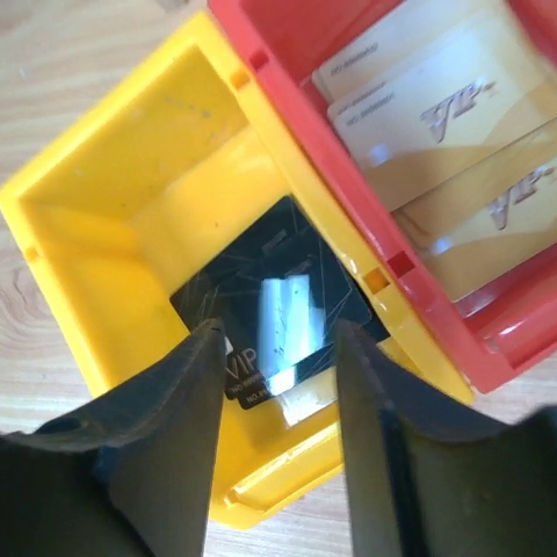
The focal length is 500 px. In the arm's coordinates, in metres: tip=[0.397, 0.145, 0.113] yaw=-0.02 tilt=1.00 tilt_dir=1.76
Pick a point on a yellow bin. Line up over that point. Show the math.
Yellow bin: pixel (180, 159)
Spot straight below the gripper: (328, 329)
Offset right in the image ≈ -0.072 m
Offset up in the image ≈ 0.086 m
Image right, in the arm's axes = (cos(yaw), sin(yaw)) = (cos(-0.02), sin(-0.02)) = (1.000, -0.020)
Image up, in the arm's axes = (-sin(yaw), cos(yaw)) = (0.020, 1.000)
Move = offset right × image right + offset up × image up = -0.072 × (1.000, -0.020) + 0.086 × (0.020, 1.000) = (-0.070, 0.087) m
Target = tip + move = (0.397, 0.145) + (-0.070, 0.087) = (0.327, 0.232) m
Length of the move = √((-0.070)² + 0.087²) = 0.112 m
Lined up to begin with (within 0.02 m)? 0.112 ≥ 0.02, so no
